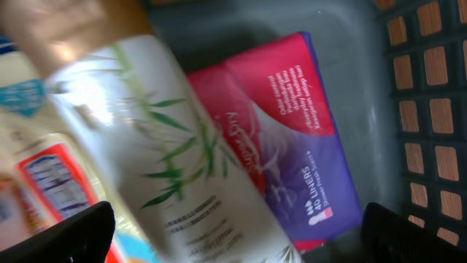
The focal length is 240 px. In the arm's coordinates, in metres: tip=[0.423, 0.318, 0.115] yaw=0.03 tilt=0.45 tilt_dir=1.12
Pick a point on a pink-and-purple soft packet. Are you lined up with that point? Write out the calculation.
Pink-and-purple soft packet: at (260, 91)
Where the gripper would land: (229, 210)
Offset right in the image ≈ 0.022 m
Offset up in the image ≈ 0.053 m
Image right, in the arm's axes = (cos(yaw), sin(yaw)) = (cos(0.03), sin(0.03)) = (1.000, 0.030)
Image up, in the arm's axes = (-sin(yaw), cos(yaw)) = (-0.030, 1.000)
Move = offset right · image right + offset up · image up = 0.022 · (1.000, 0.030) + 0.053 · (-0.030, 1.000) = (0.020, 0.054) m
New position = tip + move = (0.423, 0.318) + (0.020, 0.054) = (0.443, 0.372) m
Length of the move = √(0.020² + 0.054²) = 0.058 m
Lined up (within 0.02 m)? 0.058 ≥ 0.02, so no
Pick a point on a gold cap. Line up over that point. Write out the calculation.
Gold cap: at (59, 29)
Where the gripper would land: (229, 210)
Offset right in the image ≈ -0.059 m
Offset up in the image ≈ 0.068 m
Image right, in the arm's axes = (cos(yaw), sin(yaw)) = (cos(0.03), sin(0.03)) = (1.000, 0.030)
Image up, in the arm's axes = (-sin(yaw), cos(yaw)) = (-0.030, 1.000)
Move = offset right · image right + offset up · image up = -0.059 · (1.000, 0.030) + 0.068 · (-0.030, 1.000) = (-0.061, 0.066) m
New position = tip + move = (0.423, 0.318) + (-0.061, 0.066) = (0.362, 0.384) m
Length of the move = √((-0.061)² + 0.066²) = 0.090 m
Lined up before the move (within 0.02 m)? 0.090 ≥ 0.02, so no
